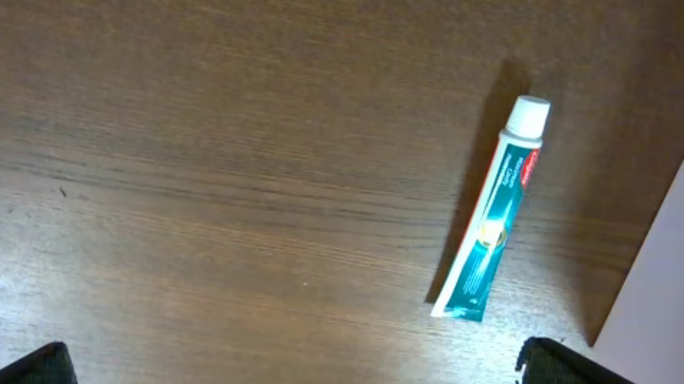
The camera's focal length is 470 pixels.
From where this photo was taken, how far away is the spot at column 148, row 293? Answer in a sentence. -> The z-distance from the camera to the spot at column 148, row 293 is 12 in.
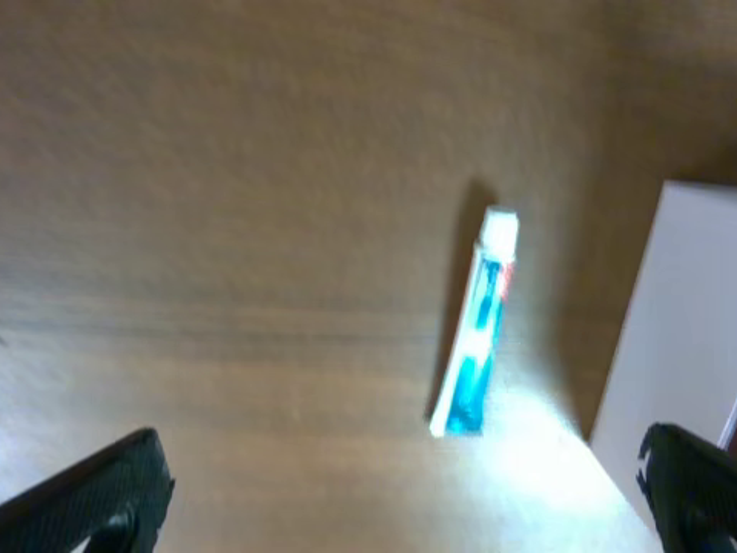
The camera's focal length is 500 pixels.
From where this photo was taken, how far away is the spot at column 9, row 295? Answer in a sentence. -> The z-distance from the camera to the spot at column 9, row 295 is 10 in.
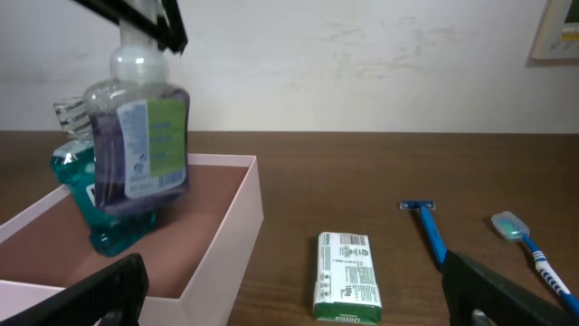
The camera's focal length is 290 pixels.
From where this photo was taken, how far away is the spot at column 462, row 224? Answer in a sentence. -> The z-distance from the camera to the spot at column 462, row 224 is 14 in.
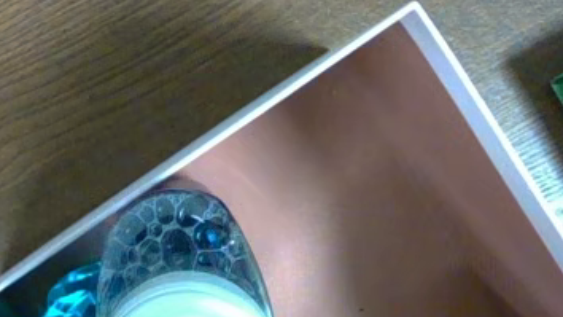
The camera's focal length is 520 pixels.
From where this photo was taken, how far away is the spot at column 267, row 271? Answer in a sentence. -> The z-distance from the camera to the spot at column 267, row 271 is 10 in.
